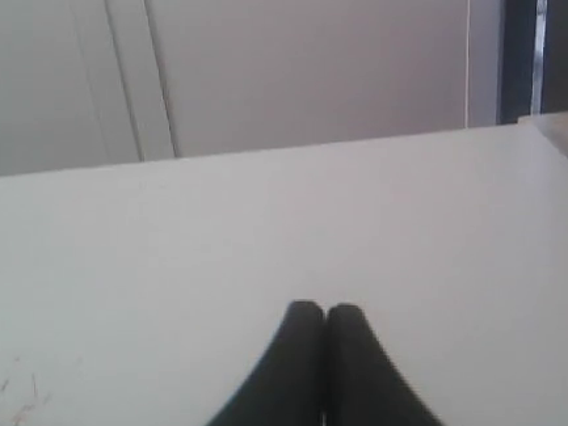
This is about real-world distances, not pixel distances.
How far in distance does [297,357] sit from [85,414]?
367 mm

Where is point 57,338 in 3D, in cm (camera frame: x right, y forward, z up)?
(-16.4, 49.2, -9.1)

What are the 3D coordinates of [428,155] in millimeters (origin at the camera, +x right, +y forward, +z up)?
(153, 675, 61)

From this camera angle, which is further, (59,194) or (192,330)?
(59,194)

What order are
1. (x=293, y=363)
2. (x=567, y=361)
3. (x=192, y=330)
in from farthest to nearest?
(x=192, y=330), (x=567, y=361), (x=293, y=363)

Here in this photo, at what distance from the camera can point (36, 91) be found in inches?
35.82

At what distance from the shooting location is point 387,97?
0.878m

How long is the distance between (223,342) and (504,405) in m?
0.190

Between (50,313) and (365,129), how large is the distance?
0.520 m

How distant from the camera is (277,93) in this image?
0.888m

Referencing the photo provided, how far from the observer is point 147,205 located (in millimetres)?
670

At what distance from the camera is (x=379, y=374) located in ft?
0.278

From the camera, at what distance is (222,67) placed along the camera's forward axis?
87.6 cm

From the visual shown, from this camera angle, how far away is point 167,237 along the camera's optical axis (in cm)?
60.2

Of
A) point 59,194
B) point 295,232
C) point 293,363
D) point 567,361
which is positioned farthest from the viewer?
point 59,194

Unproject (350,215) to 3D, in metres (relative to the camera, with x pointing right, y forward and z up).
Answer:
(0.061, 0.585, -0.002)

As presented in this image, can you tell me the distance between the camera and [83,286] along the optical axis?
1.803ft

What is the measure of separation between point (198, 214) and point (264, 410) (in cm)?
56.0

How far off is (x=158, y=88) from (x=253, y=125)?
0.459ft

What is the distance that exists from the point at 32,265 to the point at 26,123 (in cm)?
40.8

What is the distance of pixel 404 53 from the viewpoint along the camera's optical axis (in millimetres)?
847
